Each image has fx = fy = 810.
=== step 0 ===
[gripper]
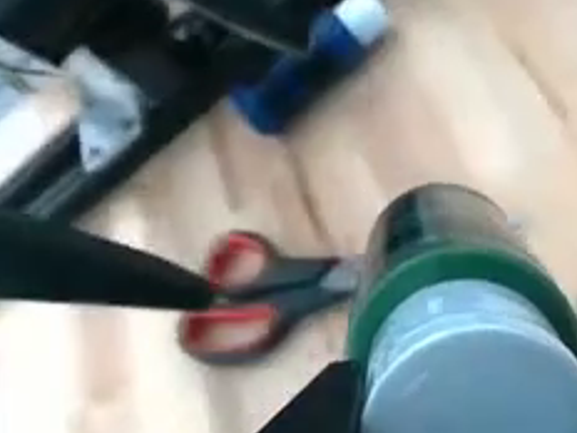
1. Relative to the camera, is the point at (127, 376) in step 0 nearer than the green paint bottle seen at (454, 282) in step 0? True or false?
false
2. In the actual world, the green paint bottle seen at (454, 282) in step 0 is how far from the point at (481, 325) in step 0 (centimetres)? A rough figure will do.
approx. 2 cm
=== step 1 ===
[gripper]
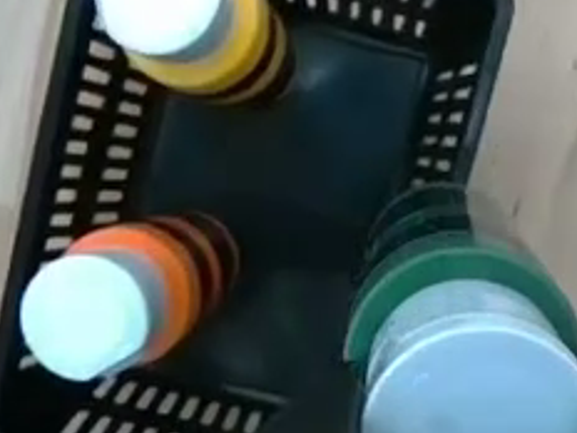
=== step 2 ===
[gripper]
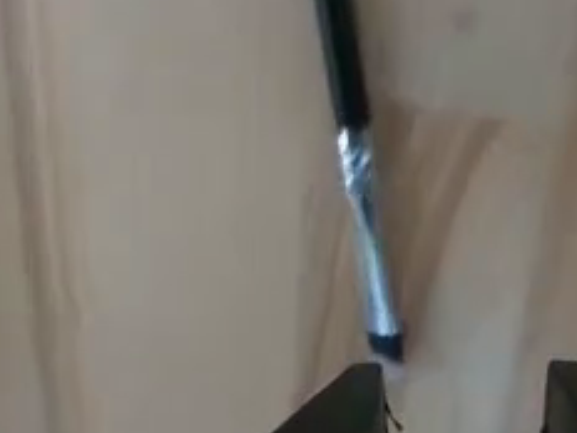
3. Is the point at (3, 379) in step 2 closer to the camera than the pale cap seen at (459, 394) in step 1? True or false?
false
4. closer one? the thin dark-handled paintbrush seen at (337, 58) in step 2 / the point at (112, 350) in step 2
the thin dark-handled paintbrush seen at (337, 58) in step 2
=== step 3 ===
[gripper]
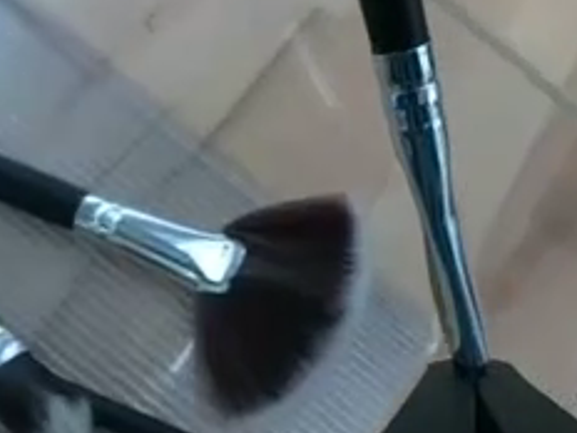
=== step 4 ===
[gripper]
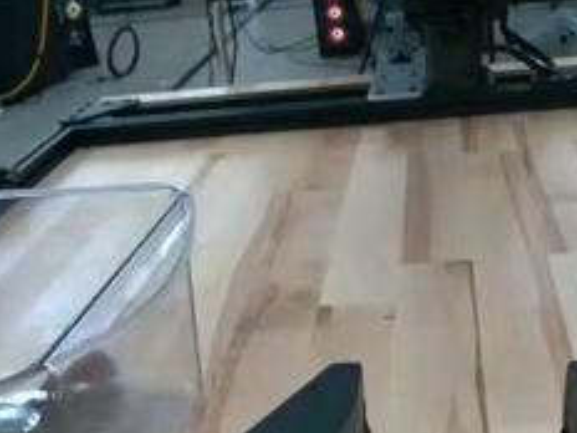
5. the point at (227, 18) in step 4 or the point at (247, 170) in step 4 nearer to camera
the point at (247, 170) in step 4
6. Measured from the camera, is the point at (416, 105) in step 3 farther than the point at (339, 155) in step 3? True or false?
false
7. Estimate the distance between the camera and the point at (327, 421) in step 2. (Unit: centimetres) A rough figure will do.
approx. 8 cm
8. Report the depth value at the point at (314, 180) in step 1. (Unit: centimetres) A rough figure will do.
approx. 26 cm
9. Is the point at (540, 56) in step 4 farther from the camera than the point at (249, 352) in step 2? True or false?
true
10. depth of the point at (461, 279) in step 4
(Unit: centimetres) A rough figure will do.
approx. 45 cm
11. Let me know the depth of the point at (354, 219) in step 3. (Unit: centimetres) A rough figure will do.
approx. 24 cm
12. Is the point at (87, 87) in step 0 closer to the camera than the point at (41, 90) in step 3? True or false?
false
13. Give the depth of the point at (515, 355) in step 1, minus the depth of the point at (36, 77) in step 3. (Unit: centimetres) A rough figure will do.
-17 cm
